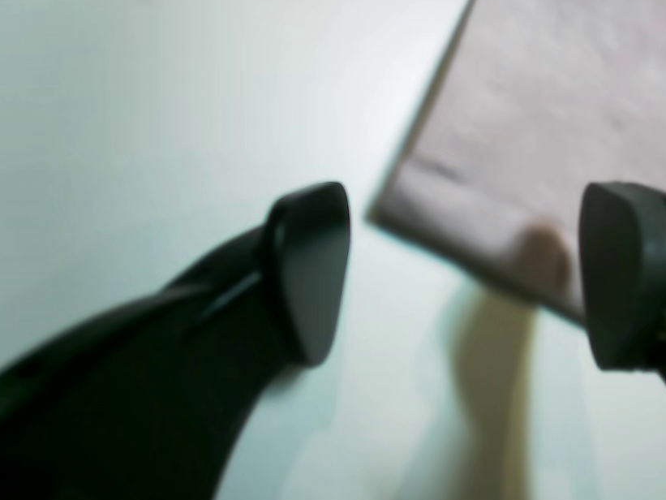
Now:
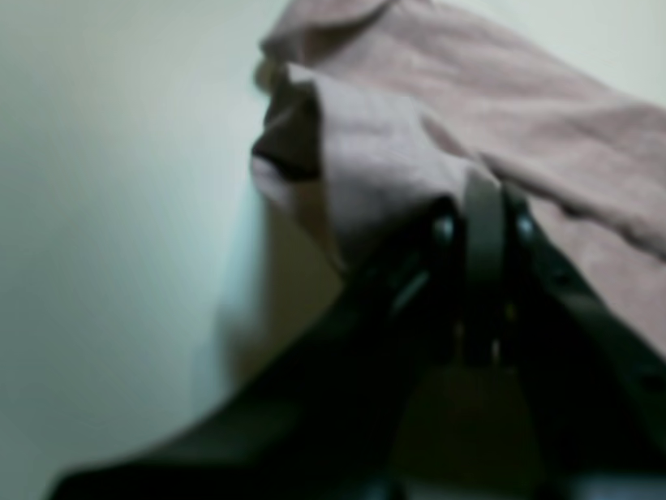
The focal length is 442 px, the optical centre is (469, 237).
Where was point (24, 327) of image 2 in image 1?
hidden
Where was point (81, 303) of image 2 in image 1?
hidden
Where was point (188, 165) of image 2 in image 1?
[418, 106]
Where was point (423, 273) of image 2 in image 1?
on the gripper
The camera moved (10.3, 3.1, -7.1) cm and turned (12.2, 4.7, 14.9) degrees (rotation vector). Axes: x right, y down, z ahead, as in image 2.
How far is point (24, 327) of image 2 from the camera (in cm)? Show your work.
In image 1: hidden, so can't triangulate
Depth by eye: about 17.1 cm
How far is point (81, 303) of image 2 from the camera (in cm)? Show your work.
In image 1: hidden, so can't triangulate
Depth by eye: about 18.0 cm
